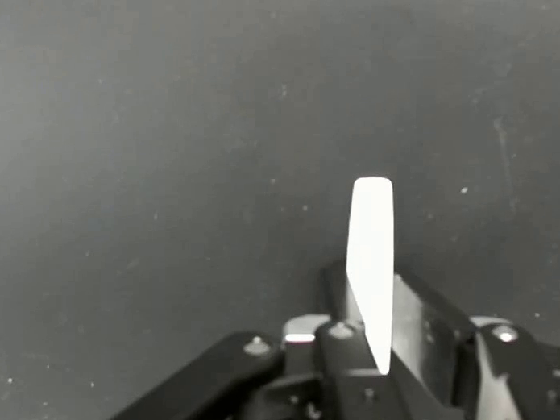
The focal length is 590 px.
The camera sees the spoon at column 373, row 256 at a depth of 16 centimetres.
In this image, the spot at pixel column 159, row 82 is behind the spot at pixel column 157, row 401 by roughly 6 centimetres.
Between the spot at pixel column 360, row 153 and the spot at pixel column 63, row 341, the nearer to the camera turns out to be the spot at pixel column 360, row 153.
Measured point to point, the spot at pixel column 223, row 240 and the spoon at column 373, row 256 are 4 centimetres apart.
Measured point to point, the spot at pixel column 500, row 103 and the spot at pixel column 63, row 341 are 15 centimetres apart.
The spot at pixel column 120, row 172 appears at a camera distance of 17 centimetres.
